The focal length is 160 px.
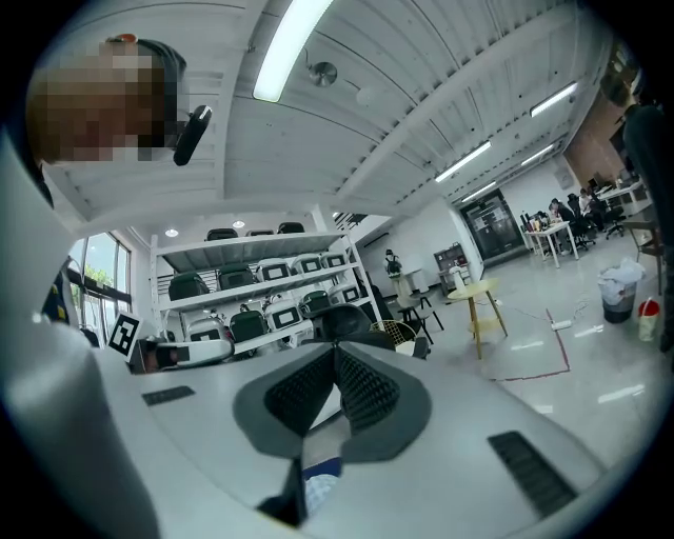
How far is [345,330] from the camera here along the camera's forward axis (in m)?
0.67

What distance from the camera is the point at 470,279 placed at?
366.3 cm

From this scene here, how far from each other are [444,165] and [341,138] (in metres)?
2.60

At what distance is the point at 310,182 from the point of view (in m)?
2.39

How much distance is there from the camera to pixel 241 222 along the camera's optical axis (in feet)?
20.28

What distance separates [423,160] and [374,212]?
1545 millimetres

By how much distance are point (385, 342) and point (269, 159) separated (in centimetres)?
224.9

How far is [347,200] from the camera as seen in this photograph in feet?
10.07

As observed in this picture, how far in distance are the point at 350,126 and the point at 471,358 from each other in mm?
3019

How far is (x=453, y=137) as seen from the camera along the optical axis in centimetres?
192.8

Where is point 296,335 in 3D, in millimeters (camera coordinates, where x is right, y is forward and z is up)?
(-556, 2019, -938)

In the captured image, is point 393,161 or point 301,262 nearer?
point 301,262

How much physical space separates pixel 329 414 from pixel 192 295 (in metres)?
1.57

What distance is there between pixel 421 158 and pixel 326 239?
243.2cm

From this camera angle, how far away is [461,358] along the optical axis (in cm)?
137.5

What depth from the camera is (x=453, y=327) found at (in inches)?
85.39

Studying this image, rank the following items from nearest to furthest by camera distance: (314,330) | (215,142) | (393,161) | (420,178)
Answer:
(314,330)
(215,142)
(393,161)
(420,178)

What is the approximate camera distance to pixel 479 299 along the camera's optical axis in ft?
8.95

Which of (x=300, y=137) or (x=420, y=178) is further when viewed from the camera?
(x=420, y=178)

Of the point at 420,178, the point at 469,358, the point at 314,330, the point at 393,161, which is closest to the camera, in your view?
the point at 314,330

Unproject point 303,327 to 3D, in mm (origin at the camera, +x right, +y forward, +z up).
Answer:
(-301, 1353, -553)

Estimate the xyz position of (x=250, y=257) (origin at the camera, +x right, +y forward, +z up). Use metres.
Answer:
(-0.997, 1.681, 0.099)

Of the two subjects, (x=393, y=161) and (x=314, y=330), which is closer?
(x=314, y=330)
